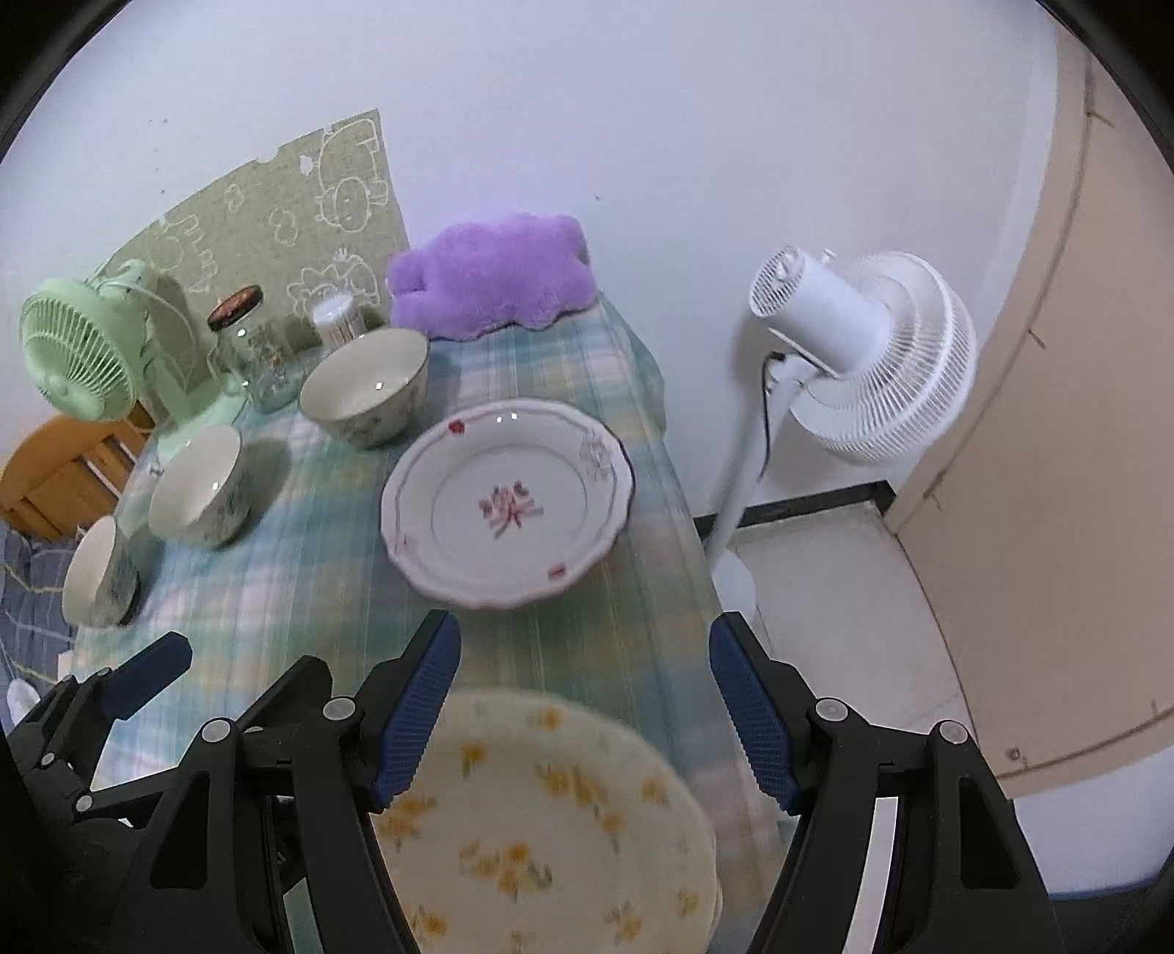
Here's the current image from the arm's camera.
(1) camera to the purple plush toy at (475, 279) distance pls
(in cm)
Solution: approx. 41.4 cm
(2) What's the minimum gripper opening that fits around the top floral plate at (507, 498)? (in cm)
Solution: approx. 17.3 cm
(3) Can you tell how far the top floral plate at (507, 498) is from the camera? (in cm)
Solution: approx. 32.6 cm
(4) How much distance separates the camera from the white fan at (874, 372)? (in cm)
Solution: approx. 41.7 cm
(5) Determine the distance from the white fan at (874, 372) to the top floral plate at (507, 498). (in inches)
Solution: approx. 16.4 in
